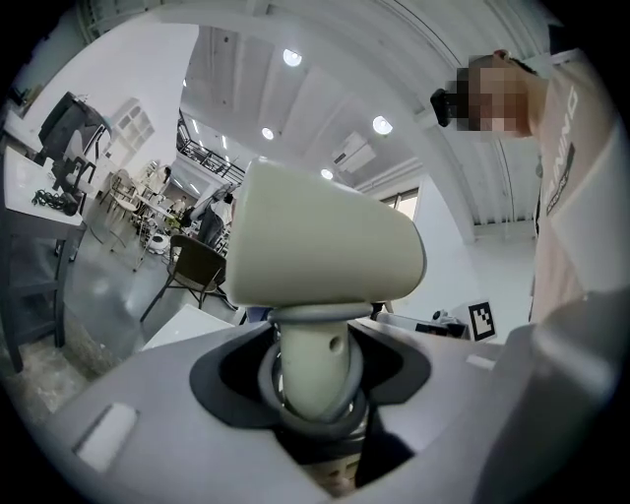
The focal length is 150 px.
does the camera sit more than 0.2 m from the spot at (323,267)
No.

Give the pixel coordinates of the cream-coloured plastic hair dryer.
(320,251)

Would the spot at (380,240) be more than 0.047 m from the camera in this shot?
Yes.

